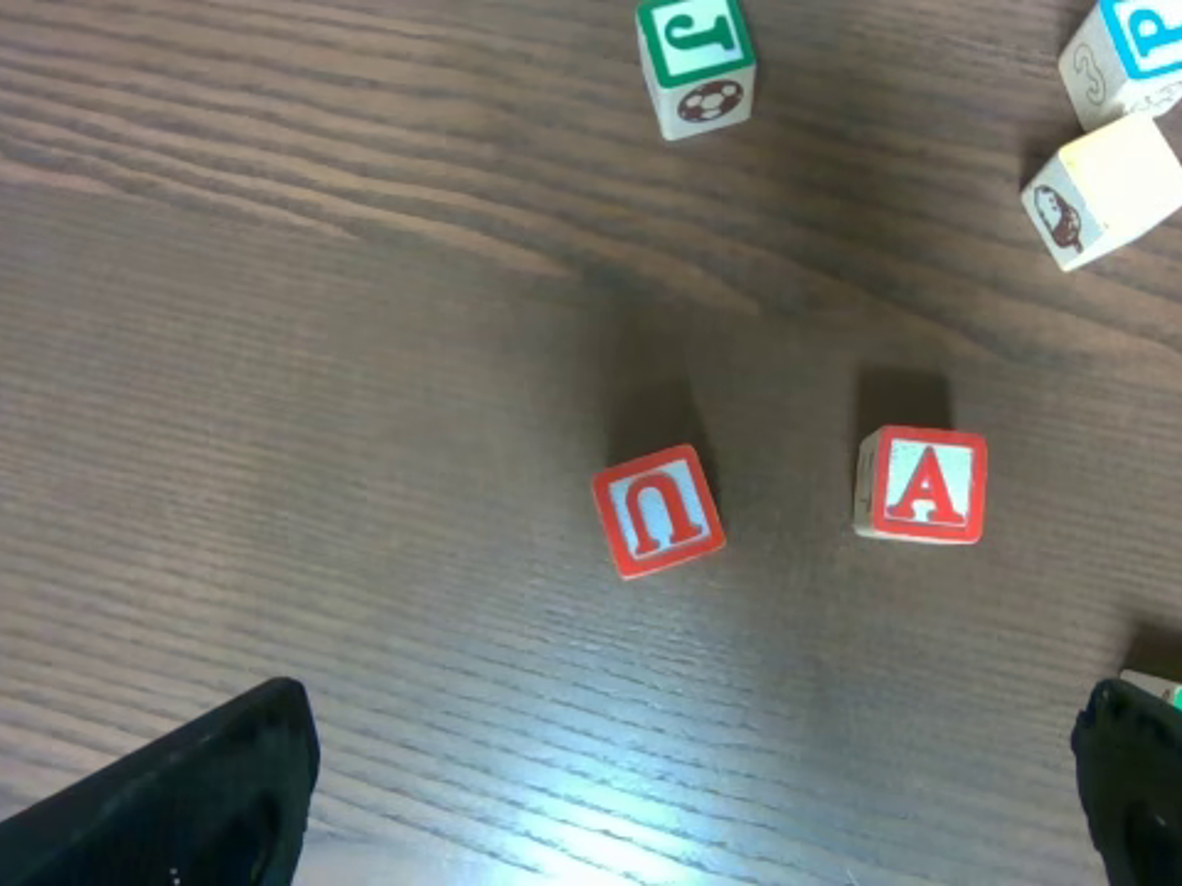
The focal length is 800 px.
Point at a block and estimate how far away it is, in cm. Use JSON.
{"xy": [651, 490], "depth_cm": 21.9}
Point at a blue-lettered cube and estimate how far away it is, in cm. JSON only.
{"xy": [1143, 47], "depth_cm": 23.2}
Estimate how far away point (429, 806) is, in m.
0.238
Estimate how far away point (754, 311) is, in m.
0.256
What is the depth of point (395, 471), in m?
0.251
